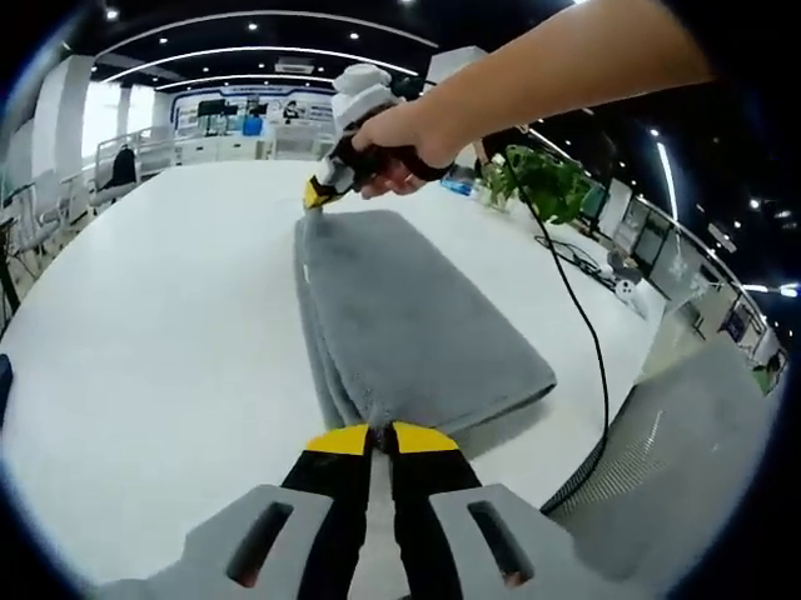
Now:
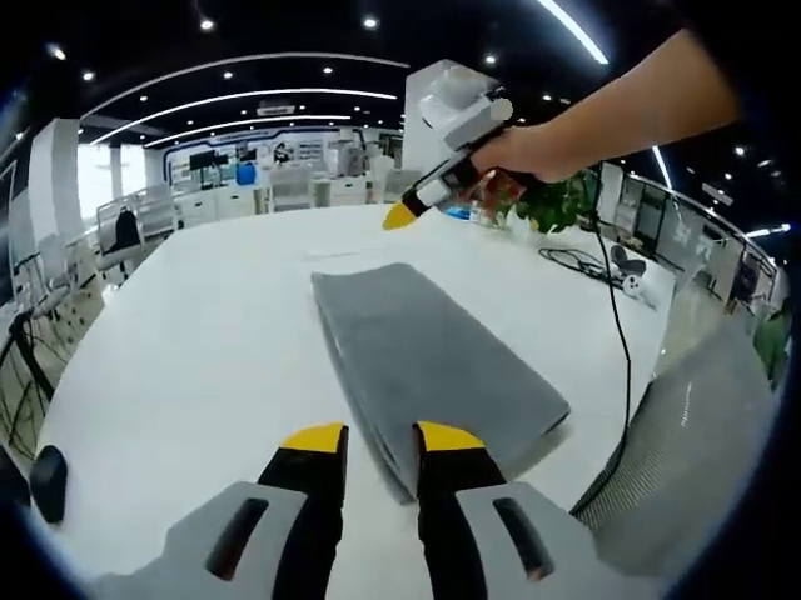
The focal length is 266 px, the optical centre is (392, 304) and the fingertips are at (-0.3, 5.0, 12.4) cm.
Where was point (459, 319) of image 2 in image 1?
[447, 273]
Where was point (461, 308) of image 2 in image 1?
[450, 262]
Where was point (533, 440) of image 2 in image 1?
[514, 406]
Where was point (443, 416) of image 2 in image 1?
[414, 376]
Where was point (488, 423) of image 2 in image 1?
[464, 386]
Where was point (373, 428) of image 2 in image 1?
[328, 365]
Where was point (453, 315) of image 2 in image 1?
[440, 268]
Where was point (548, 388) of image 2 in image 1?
[534, 354]
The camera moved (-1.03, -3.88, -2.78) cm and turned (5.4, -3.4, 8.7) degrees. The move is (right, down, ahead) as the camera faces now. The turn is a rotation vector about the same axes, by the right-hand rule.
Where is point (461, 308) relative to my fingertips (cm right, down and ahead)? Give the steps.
Match in image 1: (450, 262)
Lens distortion: small
With the camera's turn undone = (450, 262) rotated by (-5.4, 3.4, -8.7) degrees = (461, 277)
Disparity in y = 277 − 308 = -31 px
Pixels from centre = 277 − 304 = -27 px
Depth = (focal length × move down − pixels from centre × move ahead) ÷ disparity = (266 × (-3.88) − (-27) × (-2.78)) ÷ (-31) = (-1032.08 − 75.06) ÷ (-31) = -1107.14 ÷ (-31) = 35.7 cm
Right of the camera = (x − centre x) × depth ÷ focal length = (461 − 392) × 35.7 ÷ 266 = 9.3 cm
Down from the camera = (y − centre y) × depth ÷ focal length = (308 − 304) × 35.7 ÷ 266 = 0.5 cm
From the fingertips = (right, down, depth) − fingertips = (9.3, 0.5, 35.7) − (-0.3, 5.0, 12.4) = (9.6, -4.5, 23.3) cm
Would the fingertips close on that exact spot? no
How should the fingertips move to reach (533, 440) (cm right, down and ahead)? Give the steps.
Match in image 1: (514, 406)
Lens distortion: too large to triangulate
Depth ≈ 16.7 cm
Right of the camera ≈ 11.1 cm
Down from the camera ≈ 10.7 cm
From the fingertips = (right, down, depth) − fingertips = (11.1, 10.7, 16.7) − (-0.3, 5.0, 12.4) = (11.4, 5.7, 4.3) cm
Would the fingertips close on that exact spot? no
